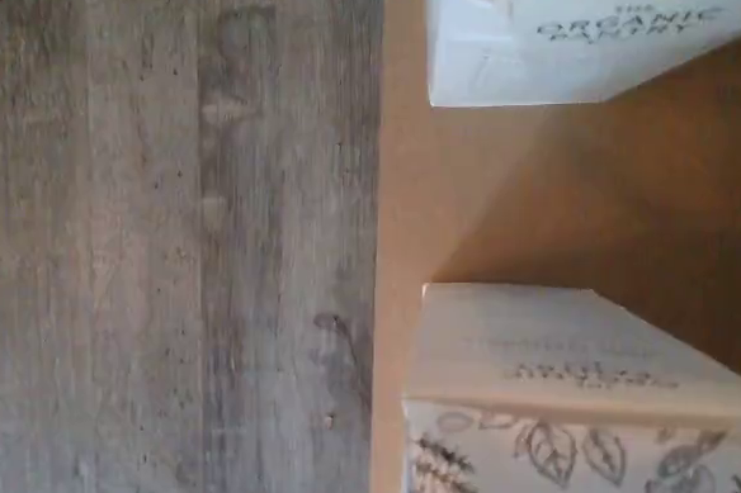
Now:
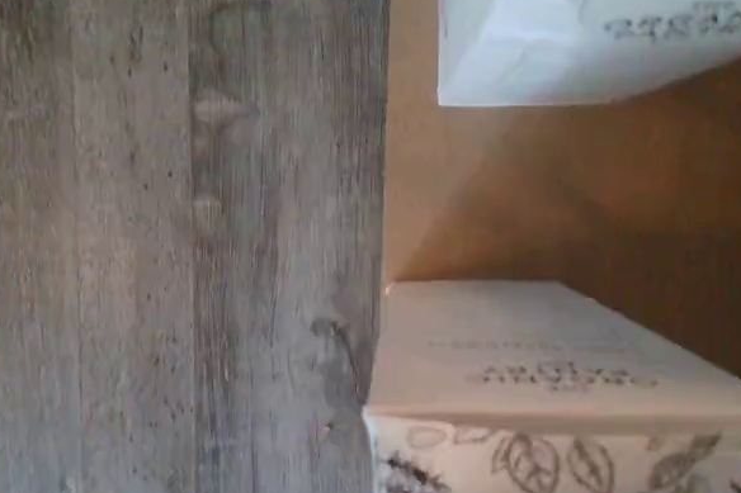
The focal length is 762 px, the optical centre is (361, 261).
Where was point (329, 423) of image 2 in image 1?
[331, 414]
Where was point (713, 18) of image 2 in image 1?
[638, 20]
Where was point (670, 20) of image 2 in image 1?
[598, 23]
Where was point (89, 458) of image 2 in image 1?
[102, 445]
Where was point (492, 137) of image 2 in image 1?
[481, 136]
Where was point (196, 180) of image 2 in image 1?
[203, 179]
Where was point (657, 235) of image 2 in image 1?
[641, 230]
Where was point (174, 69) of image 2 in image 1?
[183, 73]
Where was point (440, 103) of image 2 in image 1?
[432, 103]
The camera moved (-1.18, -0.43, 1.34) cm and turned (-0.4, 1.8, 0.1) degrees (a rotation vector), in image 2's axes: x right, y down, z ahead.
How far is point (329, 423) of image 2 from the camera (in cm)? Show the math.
Same point in image 1: (331, 414)
Lens distortion: small
Corrected for the turn = (331, 414) rotated by (0.4, -1.8, -0.1) degrees = (307, 409)
Disparity in x = 307 − 329 = -22 px
Pixels from centre = 307 − 361 = -54 px
Depth = (focal length × move right − pixels from centre × move ahead) ÷ disparity = (762 × (-1.18) − (-54) × 1.34) ÷ (-22) = (-899.16 − (-72.36)) ÷ (-22) = -826.8 ÷ (-22) = 37.6 cm
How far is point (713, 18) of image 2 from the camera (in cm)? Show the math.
Same point in image 1: (638, 20)
Lens distortion: small
Corrected for the turn = (638, 20) rotated by (0.4, -1.8, -0.1) degrees = (611, 16)
Disparity in x = 611 − 713 = -102 px
Pixels from centre = 611 − 361 = 250 px
Depth = (focal length × move right − pixels from centre × move ahead) ÷ disparity = (762 × (-1.18) − 250 × 1.34) ÷ (-102) = (-899.16 − 335) ÷ (-102) = -1234.16 ÷ (-102) = 12.1 cm
